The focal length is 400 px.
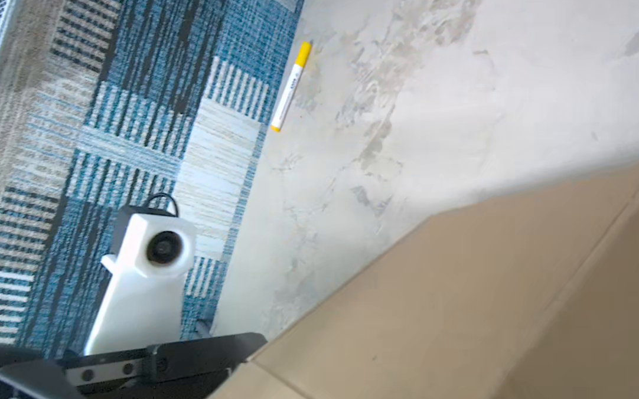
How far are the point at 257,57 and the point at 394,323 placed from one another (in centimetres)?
69.6

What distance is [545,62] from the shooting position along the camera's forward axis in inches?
11.13

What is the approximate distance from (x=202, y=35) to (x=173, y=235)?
1.846 feet

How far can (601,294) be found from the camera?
0.112 meters

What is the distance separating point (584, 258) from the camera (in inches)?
4.58

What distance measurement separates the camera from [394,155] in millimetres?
405

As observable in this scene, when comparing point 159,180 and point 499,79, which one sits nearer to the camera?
point 499,79

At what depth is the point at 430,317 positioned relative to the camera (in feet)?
0.481

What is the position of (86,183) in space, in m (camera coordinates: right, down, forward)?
(-0.347, -0.020, 0.671)

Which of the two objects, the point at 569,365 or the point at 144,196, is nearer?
the point at 569,365

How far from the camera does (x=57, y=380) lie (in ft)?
0.630

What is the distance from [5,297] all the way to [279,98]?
48.5cm

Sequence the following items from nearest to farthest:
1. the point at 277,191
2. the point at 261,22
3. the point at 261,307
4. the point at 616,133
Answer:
the point at 616,133, the point at 261,307, the point at 277,191, the point at 261,22

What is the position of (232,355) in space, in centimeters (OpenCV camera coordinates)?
(-5.7, 9.9, 27.7)

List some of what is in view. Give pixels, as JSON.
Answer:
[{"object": "paper box", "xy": [491, 306]}]

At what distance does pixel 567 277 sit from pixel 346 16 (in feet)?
1.758

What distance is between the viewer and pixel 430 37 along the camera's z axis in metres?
0.408

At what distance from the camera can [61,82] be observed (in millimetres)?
647
